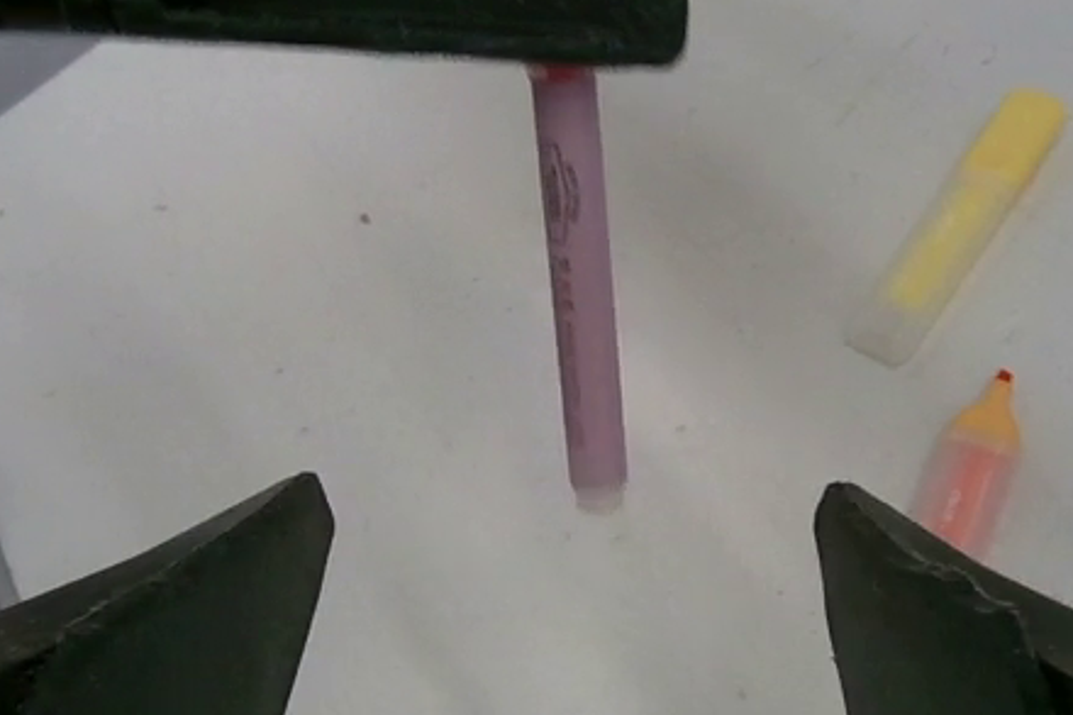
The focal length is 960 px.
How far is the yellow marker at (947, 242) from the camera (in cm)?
36.0
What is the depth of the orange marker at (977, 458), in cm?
28.4
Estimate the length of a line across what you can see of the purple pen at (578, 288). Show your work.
Actual span ≈ 1.1 cm
Edges: (551, 291), (611, 285)
Apparent span = √((611 − 551)² + (291 − 285)²) = 60 px
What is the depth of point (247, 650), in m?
0.119
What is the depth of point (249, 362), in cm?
41.2
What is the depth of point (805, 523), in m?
0.317
